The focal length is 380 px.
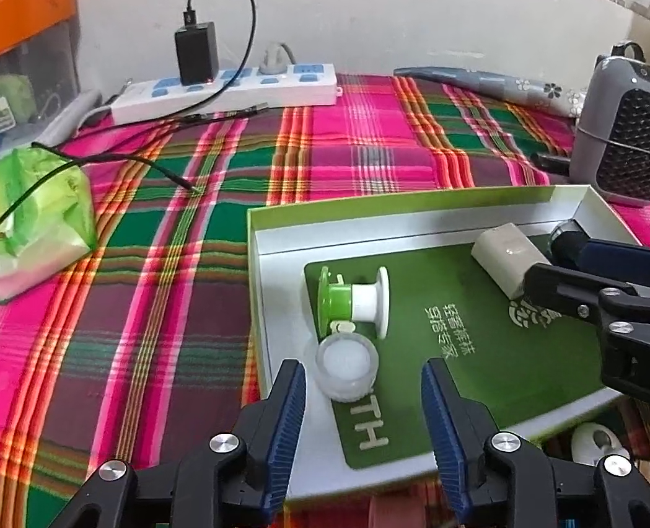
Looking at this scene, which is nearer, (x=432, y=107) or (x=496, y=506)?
(x=496, y=506)

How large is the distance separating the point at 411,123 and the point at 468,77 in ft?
0.48

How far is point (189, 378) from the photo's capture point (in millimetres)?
170

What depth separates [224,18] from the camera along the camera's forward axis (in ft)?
1.54

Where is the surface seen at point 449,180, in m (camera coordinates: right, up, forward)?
(0.096, 0.066, 0.282)

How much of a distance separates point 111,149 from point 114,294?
0.641ft

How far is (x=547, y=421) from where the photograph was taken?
5.87 inches

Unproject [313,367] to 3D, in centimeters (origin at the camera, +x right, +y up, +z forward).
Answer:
(-0.6, -4.8, 17.3)

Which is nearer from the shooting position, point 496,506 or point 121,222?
point 496,506

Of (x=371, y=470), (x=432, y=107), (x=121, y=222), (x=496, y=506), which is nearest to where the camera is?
(x=496, y=506)

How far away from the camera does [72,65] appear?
1.460ft

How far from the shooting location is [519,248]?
0.657ft

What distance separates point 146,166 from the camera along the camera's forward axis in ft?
0.98

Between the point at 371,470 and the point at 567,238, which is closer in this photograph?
the point at 371,470

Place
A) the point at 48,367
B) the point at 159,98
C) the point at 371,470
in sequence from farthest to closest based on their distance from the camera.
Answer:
1. the point at 159,98
2. the point at 48,367
3. the point at 371,470

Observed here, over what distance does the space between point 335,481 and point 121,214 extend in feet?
0.76

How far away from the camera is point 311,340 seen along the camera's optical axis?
18.4 centimetres

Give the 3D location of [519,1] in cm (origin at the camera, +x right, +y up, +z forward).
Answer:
(31.0, 44.3, 46.3)

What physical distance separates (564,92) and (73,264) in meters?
0.53

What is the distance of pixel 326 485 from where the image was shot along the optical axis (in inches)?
5.34

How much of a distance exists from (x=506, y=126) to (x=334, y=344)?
33.9 centimetres

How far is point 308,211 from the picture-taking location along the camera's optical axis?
0.21 meters

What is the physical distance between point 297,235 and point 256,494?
0.16m
